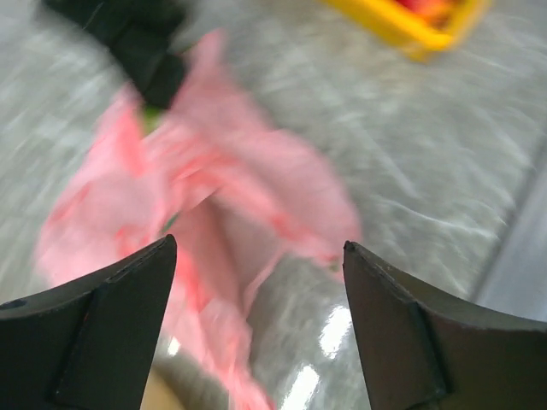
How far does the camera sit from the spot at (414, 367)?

0.076 m

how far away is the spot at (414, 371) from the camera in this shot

0.075 m

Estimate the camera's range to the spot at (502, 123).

0.385 m

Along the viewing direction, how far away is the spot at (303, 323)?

0.363 m

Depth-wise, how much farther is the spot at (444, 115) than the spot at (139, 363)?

0.276 m

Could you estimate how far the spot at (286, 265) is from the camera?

0.371 m

